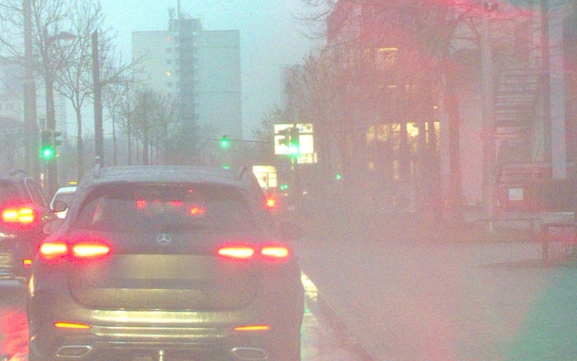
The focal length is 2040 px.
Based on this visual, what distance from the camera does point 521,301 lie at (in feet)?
77.1

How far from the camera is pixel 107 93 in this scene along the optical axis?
42.6ft

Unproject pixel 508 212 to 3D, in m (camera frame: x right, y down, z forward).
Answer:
(5.16, 0.75, 47.85)

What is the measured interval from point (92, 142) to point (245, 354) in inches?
65.1

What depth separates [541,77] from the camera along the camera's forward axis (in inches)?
2014

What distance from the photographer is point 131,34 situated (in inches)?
509

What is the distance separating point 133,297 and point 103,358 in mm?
425

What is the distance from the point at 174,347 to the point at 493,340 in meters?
6.00

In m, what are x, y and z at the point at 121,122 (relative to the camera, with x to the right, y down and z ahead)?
(-1.06, -0.37, 12.94)

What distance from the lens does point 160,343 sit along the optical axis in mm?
12857

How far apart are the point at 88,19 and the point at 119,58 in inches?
12.5

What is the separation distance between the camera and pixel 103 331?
507 inches

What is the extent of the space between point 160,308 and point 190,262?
1.13ft

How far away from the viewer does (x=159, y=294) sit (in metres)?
12.9

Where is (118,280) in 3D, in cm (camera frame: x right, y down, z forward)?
(-107, 62, 1282)

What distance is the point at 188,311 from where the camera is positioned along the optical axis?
12.9m

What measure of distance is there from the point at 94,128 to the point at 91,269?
0.88 m

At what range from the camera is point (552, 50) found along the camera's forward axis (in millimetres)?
50339
